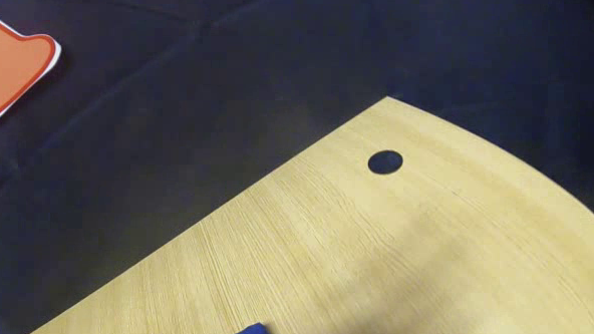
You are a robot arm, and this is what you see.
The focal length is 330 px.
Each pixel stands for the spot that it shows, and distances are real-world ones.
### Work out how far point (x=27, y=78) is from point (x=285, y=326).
45.2 cm.

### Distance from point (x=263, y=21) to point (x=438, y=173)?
32.8 cm.

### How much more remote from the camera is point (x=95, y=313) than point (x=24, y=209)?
12.0 cm.

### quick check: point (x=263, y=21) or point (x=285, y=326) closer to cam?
Point (x=285, y=326).

